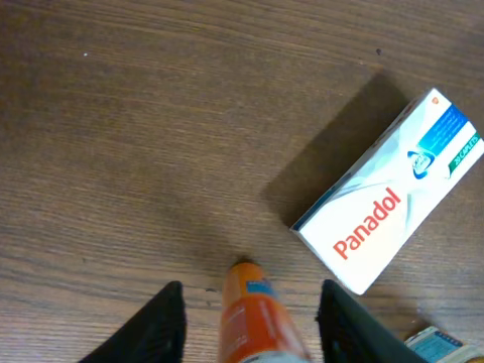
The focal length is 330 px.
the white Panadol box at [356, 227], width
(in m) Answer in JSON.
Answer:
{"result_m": 0.051}
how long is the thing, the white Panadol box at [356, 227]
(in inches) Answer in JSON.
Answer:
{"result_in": 4.8}
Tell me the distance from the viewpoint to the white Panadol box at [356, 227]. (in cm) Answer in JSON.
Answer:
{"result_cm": 18.0}
